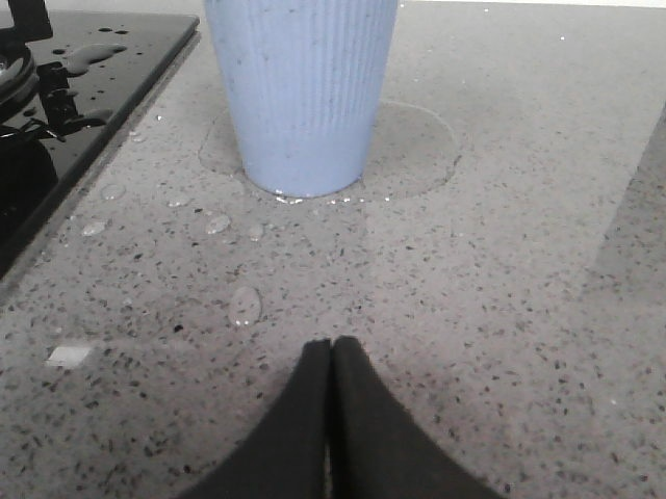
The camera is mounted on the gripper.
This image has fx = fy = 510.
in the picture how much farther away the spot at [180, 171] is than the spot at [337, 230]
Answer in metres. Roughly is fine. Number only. 0.03
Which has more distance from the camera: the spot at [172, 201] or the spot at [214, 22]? spot at [172, 201]
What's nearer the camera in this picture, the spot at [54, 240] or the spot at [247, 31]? spot at [247, 31]
